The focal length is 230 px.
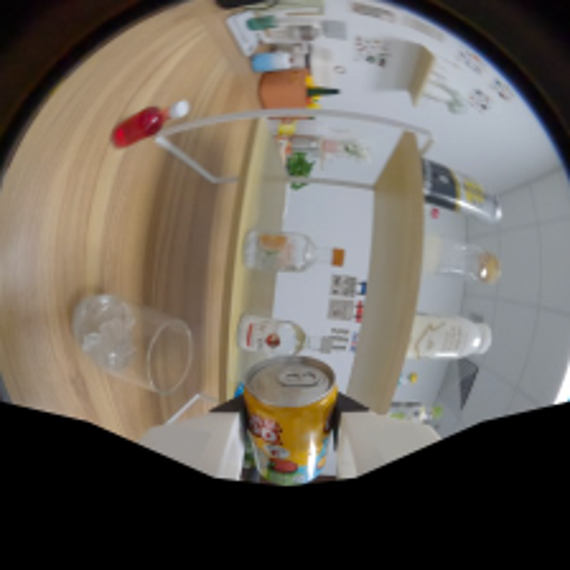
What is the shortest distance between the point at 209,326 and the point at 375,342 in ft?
1.23

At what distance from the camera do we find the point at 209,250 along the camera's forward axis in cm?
45.2

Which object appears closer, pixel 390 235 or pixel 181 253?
pixel 390 235

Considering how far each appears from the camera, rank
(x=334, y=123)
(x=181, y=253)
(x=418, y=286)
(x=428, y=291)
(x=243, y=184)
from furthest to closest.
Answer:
(x=428, y=291)
(x=334, y=123)
(x=181, y=253)
(x=243, y=184)
(x=418, y=286)

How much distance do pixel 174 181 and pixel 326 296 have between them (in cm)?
181.8

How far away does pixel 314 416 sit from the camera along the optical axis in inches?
3.49

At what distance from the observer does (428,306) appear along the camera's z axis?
1.85 meters

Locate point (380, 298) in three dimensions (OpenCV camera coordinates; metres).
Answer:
(0.123, 0.016, 0.269)

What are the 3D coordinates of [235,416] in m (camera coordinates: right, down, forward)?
(-0.024, 0.063, 0.093)

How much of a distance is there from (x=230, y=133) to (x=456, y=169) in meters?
1.65

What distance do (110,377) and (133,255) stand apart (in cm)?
16.5

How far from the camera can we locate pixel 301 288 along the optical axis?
6.674 feet

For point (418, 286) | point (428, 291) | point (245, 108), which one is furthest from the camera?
point (428, 291)

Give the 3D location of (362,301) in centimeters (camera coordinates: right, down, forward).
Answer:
(71.0, 13.8, 195.4)

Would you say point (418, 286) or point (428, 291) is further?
point (428, 291)

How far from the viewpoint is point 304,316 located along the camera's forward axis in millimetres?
2047

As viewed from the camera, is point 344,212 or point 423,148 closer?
point 423,148

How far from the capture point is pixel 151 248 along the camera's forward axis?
0.27 meters

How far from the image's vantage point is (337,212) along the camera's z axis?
193.3cm

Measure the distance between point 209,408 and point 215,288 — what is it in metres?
0.33

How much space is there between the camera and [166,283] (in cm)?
32.2

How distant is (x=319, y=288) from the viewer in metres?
2.01

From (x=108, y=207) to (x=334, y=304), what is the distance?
1947mm
